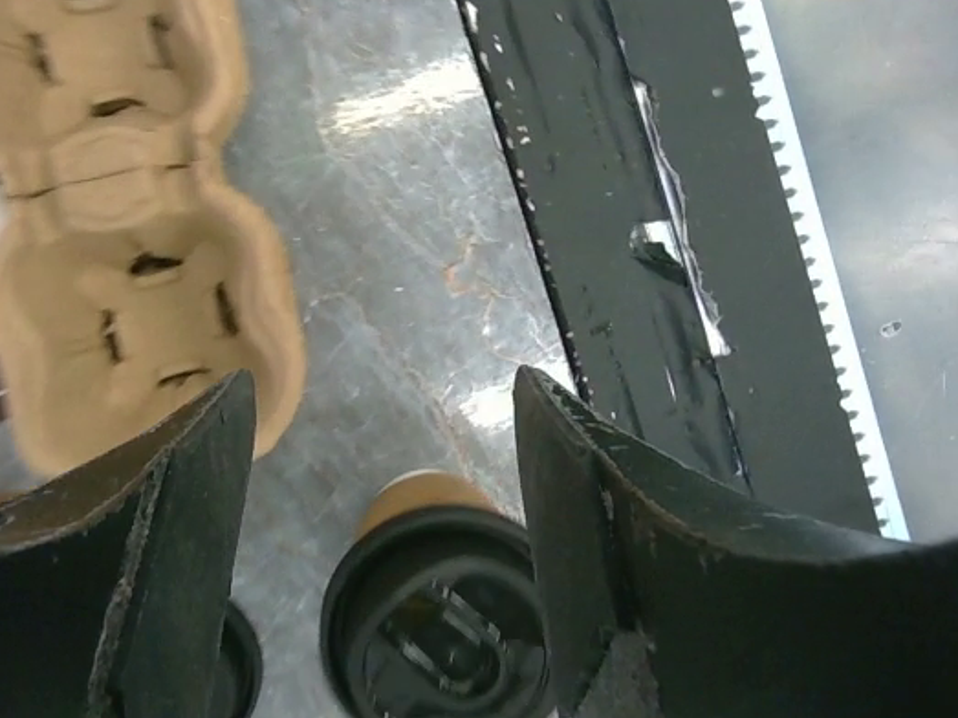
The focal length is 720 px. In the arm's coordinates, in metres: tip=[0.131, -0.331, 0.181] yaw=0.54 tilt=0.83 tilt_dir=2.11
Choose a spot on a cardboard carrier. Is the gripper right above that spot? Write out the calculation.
Cardboard carrier: pixel (70, 11)
Where the gripper would land: (389, 319)
Error right in the image ≈ -0.122 m
Error up in the image ≈ 0.123 m
Image right, in the arm's axes = (cos(yaw), sin(yaw)) = (cos(0.54), sin(0.54)) = (0.858, 0.514)
Image up, in the arm's axes = (-sin(yaw), cos(yaw)) = (-0.514, 0.858)
Move = error right × image right + error up × image up = -0.122 × (0.858, 0.514) + 0.123 × (-0.514, 0.858) = (-0.168, 0.043) m
Goal = tip + move = (0.131, -0.331) + (-0.168, 0.043) = (-0.037, -0.288) m
Length of the move = √((-0.168)² + 0.043²) = 0.173 m
Lined up (within 0.02 m)? 0.173 ≥ 0.02, so no
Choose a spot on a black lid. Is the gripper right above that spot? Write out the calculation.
Black lid: pixel (431, 629)
Where the gripper would land: (389, 319)
Error right in the image ≈ 0.014 m
Error up in the image ≈ -0.092 m
Image right, in the arm's axes = (cos(yaw), sin(yaw)) = (cos(0.54), sin(0.54)) = (0.858, 0.514)
Image up, in the arm's axes = (-sin(yaw), cos(yaw)) = (-0.514, 0.858)
Move = error right × image right + error up × image up = 0.014 × (0.858, 0.514) + (-0.092) × (-0.514, 0.858) = (0.059, -0.072) m
Goal = tip + move = (0.131, -0.331) + (0.059, -0.072) = (0.190, -0.403) m
Length of the move = √(0.059² + (-0.072)²) = 0.093 m
Lined up (within 0.02 m)? 0.093 ≥ 0.02, so no
